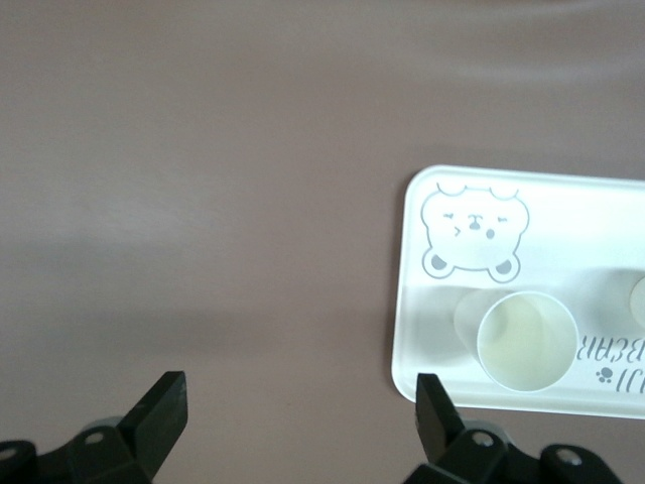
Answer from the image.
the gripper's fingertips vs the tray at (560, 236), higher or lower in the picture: lower
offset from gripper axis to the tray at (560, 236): right 233 mm, then up 54 mm
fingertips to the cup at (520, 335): 279 mm
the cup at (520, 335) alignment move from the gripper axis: right 193 mm, then down 39 mm
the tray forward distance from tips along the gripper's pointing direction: 209 mm
